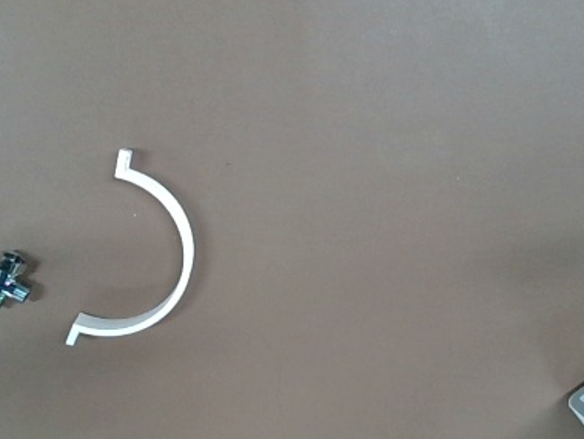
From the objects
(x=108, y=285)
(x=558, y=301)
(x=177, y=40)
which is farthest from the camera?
(x=558, y=301)

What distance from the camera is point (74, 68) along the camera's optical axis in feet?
1.726

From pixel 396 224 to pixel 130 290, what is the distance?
264mm

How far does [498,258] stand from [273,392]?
259 mm

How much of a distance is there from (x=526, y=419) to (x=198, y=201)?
408 millimetres

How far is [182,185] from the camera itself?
0.553 meters

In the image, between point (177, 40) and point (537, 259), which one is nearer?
point (177, 40)

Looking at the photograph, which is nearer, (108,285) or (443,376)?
(108,285)

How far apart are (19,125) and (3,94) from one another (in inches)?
1.18

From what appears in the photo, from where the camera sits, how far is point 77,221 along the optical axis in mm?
551

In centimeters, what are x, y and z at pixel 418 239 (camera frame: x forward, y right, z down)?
(58.2, 12.1, 2.0)

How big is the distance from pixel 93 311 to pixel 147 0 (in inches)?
11.56

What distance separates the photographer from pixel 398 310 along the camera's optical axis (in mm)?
594

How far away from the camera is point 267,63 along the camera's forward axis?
54.0cm

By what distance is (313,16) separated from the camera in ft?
1.757

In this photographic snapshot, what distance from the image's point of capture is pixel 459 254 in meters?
0.589

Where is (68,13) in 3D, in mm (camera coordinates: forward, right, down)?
(517, -197, -182)

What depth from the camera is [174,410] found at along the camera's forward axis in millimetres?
595

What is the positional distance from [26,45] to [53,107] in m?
0.057

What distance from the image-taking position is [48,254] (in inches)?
21.84

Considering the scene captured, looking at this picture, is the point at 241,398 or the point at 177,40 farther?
the point at 241,398

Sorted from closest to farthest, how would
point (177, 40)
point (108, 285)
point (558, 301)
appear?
point (177, 40) < point (108, 285) < point (558, 301)

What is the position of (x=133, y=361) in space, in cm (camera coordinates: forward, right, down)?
(58.1, -15.8, 14.1)
